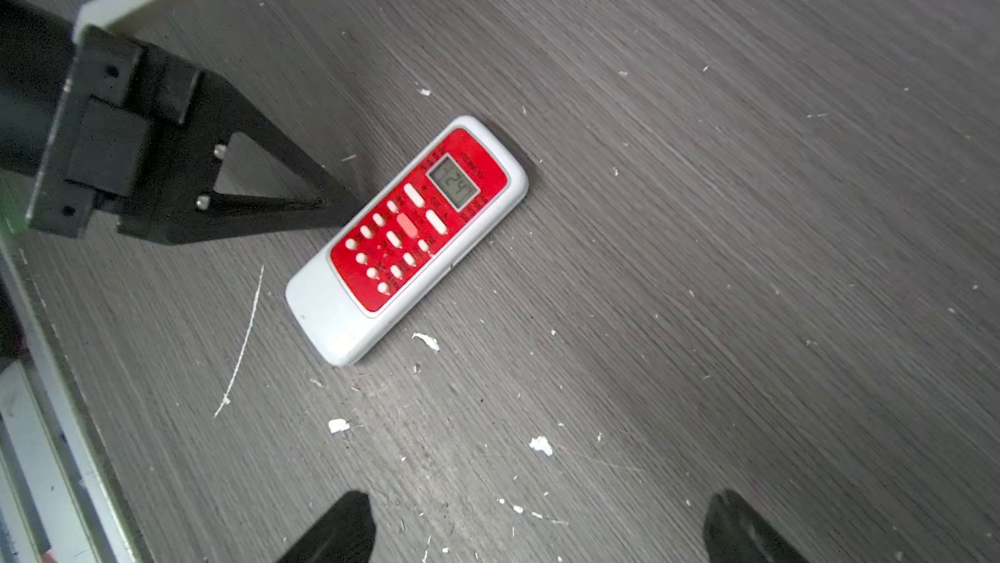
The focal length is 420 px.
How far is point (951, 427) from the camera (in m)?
0.175
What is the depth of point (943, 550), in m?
0.168
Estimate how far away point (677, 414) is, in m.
0.192
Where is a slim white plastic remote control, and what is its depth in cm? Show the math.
Pixel: (461, 187)
Endpoints: (307, 336), (502, 146)
Size in the image = sqrt((502 - 307)**2 + (336 - 146)**2) = 272 px
Physical size ~ 13.3 cm
Depth = focal length * physical size / size in the image = 420 * 13.3 / 272 = 20.5 cm
